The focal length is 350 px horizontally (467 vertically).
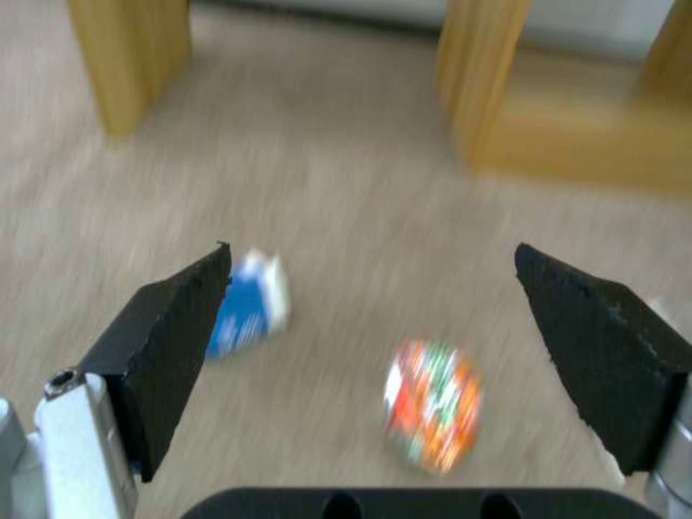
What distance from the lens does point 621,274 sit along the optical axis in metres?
0.487

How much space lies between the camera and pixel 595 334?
92 millimetres

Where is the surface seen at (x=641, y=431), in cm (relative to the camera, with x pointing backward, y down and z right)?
(-7.9, 3.0, 6.7)

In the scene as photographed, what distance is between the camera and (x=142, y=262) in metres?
0.382

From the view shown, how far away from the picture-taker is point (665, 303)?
46.5 cm

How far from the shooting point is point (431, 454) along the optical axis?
0.981 feet

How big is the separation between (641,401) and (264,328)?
316mm

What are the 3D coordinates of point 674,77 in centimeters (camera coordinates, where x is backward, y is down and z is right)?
(-69.5, -27.3, 65.6)

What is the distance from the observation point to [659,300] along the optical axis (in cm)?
46.5

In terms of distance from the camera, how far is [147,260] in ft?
1.262

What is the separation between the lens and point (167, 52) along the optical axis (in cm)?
62.4

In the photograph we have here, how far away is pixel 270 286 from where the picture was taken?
37.4 cm

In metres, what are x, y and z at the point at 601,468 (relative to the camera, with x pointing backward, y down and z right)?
(-0.323, 0.147, 0.237)
